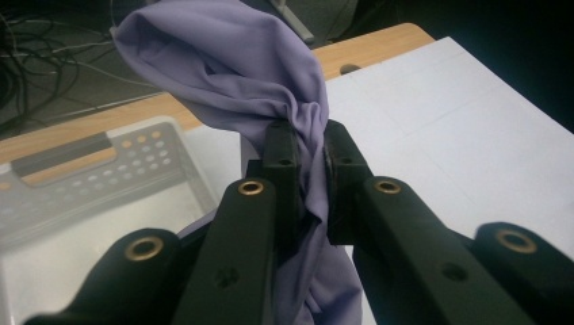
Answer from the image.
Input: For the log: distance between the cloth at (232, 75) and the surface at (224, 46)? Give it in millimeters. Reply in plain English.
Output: The cloth at (232, 75) and the surface at (224, 46) are 12 millimeters apart.
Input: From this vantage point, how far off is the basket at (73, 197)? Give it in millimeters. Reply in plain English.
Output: The z-distance from the camera to the basket at (73, 197) is 306 millimeters.
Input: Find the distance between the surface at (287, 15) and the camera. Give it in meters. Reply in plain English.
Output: From the viewpoint of this photo, the surface at (287, 15) is 1.721 meters away.
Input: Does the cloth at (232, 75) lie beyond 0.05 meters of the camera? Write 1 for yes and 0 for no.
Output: 1
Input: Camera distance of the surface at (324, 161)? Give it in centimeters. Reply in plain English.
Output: The camera sees the surface at (324, 161) at a depth of 9.9 centimeters.
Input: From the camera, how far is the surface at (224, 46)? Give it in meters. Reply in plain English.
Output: The depth of the surface at (224, 46) is 0.114 meters.
